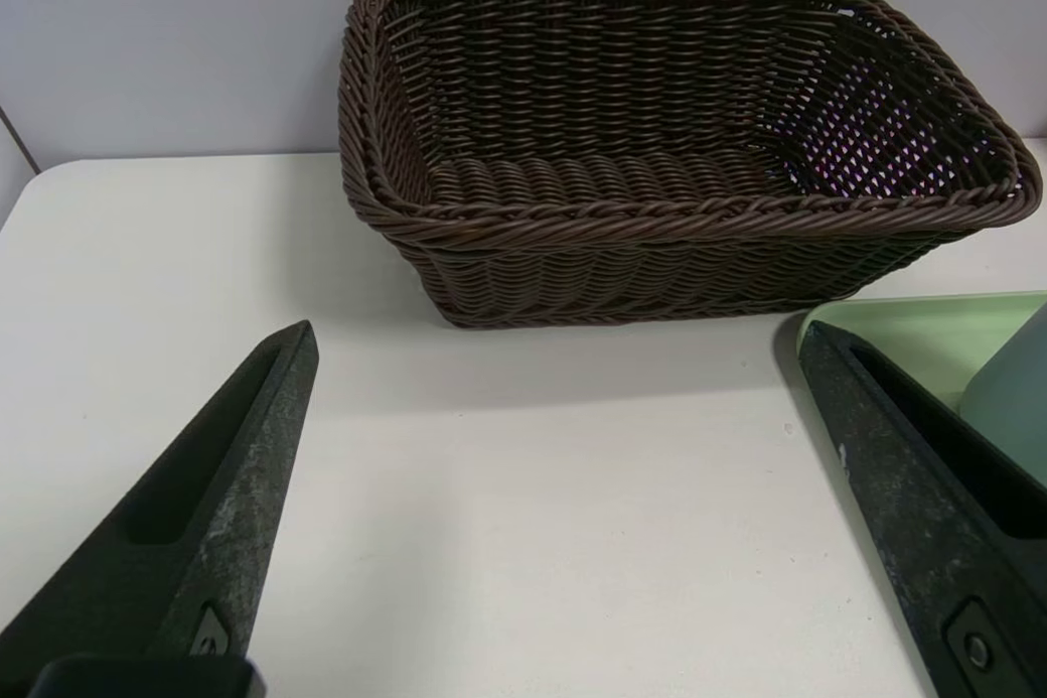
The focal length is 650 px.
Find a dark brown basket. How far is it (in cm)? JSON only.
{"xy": [667, 152], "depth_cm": 41.5}
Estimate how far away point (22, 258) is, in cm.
35.0
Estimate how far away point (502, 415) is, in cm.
30.3
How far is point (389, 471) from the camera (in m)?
0.28
